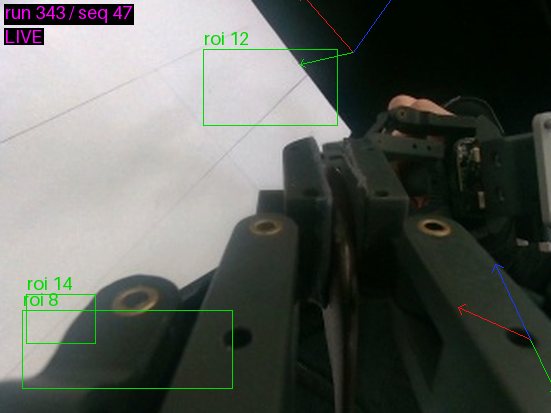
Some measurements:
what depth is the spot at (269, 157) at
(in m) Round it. 0.40
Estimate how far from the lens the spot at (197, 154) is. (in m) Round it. 0.33
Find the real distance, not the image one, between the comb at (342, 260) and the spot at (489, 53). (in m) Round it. 1.17
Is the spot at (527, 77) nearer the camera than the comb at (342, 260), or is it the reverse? comb at (342, 260)
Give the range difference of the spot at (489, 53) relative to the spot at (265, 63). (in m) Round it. 0.54
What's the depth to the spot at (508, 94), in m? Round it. 1.08
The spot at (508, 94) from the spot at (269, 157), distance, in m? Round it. 1.02
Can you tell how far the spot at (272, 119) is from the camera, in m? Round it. 0.43
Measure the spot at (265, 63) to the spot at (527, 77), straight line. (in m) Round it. 0.95
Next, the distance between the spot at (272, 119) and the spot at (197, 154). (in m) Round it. 0.13
